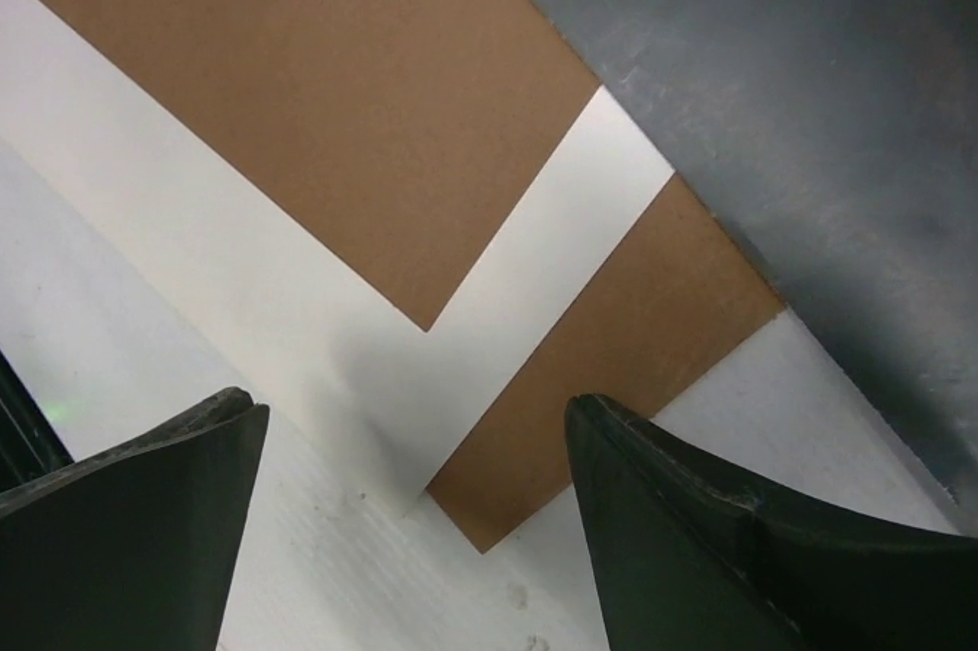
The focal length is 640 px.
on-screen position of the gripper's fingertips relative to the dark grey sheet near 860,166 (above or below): below
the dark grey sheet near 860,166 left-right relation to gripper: right
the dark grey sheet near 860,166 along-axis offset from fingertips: 0.8 inches
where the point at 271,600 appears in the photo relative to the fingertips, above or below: below
